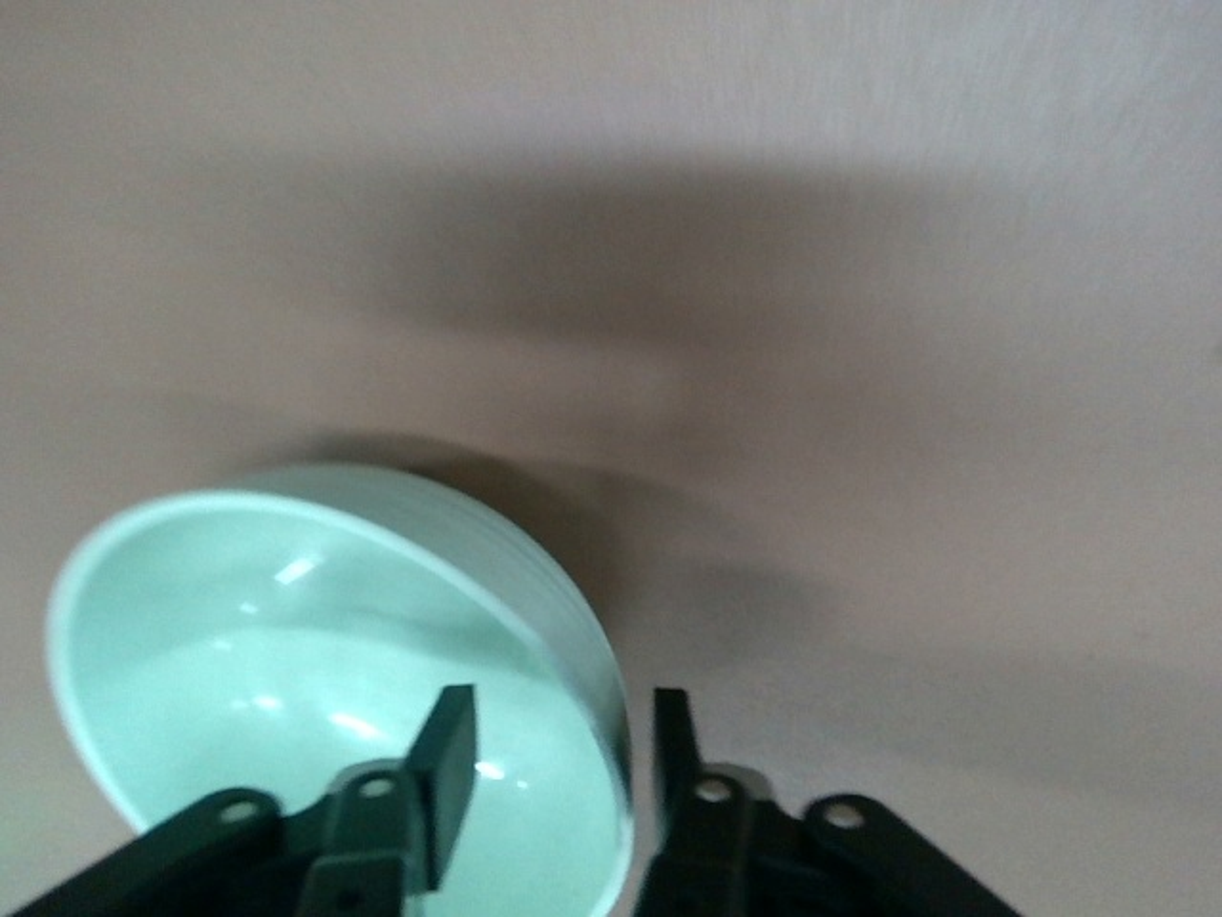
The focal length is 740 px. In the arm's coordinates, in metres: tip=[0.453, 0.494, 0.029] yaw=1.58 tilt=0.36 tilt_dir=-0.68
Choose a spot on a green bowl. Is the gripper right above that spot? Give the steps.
Green bowl: pixel (249, 650)
Going straight down, the gripper lands at: (604, 636)
Gap right in the picture ≈ -0.094 m
Gap up in the picture ≈ -0.004 m
Picture right, in the arm's axes = (cos(yaw), sin(yaw)) = (cos(1.58), sin(1.58)) = (-0.009, 1.000)
Picture up, in the arm's axes = (-sin(yaw), cos(yaw)) = (-1.000, -0.009)
Move = gap right × picture right + gap up × picture up = -0.094 × (-0.009, 1.000) + (-0.004) × (-1.000, -0.009) = (0.005, -0.094) m
Goal = tip + move = (0.453, 0.494) + (0.005, -0.094) = (0.458, 0.400) m
Distance to move = √(0.005² + (-0.094)²) = 0.094 m
Lined up (within 0.02 m)? 0.094 ≥ 0.02, so no
